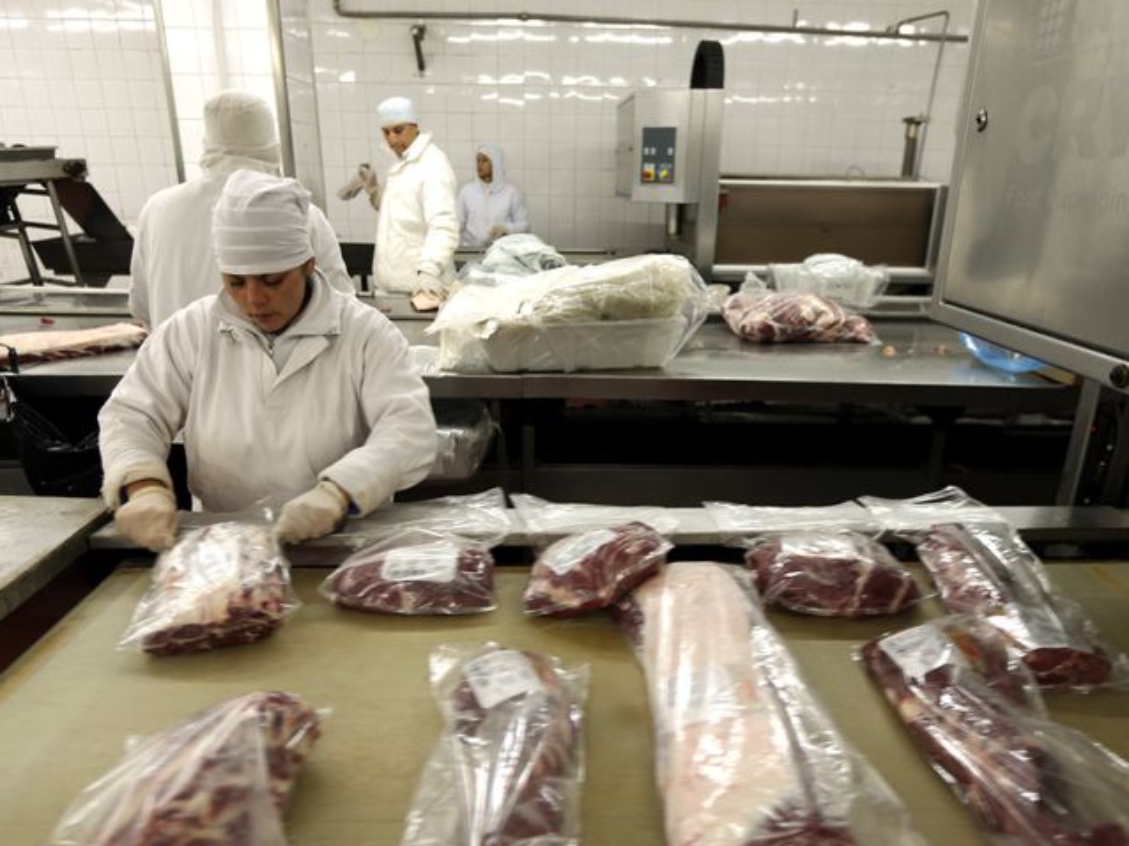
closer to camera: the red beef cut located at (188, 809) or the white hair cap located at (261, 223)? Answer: red beef cut
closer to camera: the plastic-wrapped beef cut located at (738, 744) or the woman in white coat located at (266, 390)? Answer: plastic-wrapped beef cut
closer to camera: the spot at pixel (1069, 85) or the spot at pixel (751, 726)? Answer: spot at pixel (751, 726)
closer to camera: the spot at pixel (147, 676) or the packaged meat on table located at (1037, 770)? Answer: packaged meat on table located at (1037, 770)
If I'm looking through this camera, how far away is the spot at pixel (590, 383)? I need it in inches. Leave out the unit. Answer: 98.9
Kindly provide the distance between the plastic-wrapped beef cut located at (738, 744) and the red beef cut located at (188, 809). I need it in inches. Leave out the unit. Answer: 21.6
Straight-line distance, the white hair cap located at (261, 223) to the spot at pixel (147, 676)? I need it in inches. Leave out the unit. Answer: 32.2
